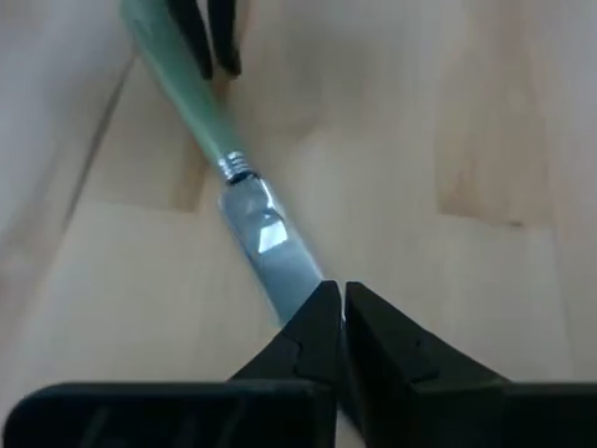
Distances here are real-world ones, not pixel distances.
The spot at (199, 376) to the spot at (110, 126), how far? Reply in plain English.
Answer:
Straight-line distance, the spot at (199, 376) to the spot at (110, 126): 10.3 cm.
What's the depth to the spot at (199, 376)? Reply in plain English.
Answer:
Seen from the camera, the spot at (199, 376) lies at a depth of 12.3 cm.
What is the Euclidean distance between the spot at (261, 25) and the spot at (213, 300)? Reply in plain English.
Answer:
The spot at (261, 25) and the spot at (213, 300) are 12.9 cm apart.
